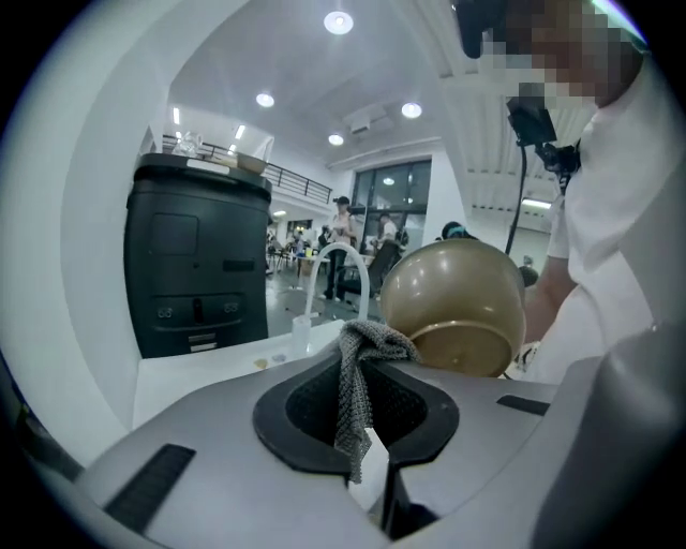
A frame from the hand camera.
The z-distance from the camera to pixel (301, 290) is 2.7 metres.
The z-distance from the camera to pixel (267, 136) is 3.8 metres.
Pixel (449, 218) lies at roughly 3.5 metres from the camera.
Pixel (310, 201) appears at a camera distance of 5.7 metres.
